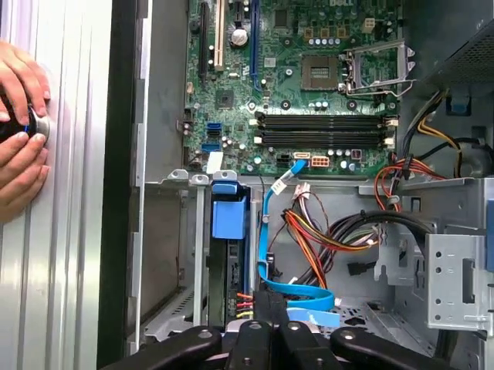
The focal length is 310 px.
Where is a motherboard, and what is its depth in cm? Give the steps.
Location: (289, 76)
Endpoints: (186, 85), (398, 88)
Size in pixels = sqrt((398 - 186)**2 + (88 - 85)**2) = 212 px
Physical size ~ 24.4 cm
Depth = focal length * physical size / size in pixels = 310 * 24.4 / 212 = 35.7 cm
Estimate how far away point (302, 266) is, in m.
0.366
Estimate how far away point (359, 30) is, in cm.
35.2
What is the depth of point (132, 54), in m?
0.212
